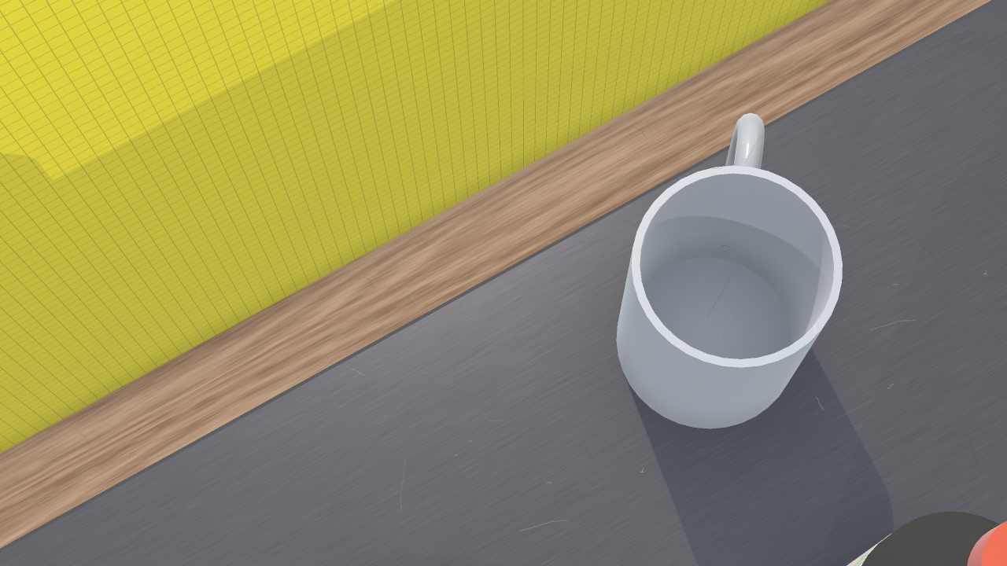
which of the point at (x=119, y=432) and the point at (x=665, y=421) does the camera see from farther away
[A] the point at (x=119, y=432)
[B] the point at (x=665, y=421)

A

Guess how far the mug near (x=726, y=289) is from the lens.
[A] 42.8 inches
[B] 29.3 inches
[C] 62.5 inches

B

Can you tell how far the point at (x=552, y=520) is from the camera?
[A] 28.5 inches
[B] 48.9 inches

A

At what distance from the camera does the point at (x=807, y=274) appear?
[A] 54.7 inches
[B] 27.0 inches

B

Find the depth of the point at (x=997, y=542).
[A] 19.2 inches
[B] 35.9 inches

A

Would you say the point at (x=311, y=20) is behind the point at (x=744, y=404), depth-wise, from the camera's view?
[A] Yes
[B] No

A

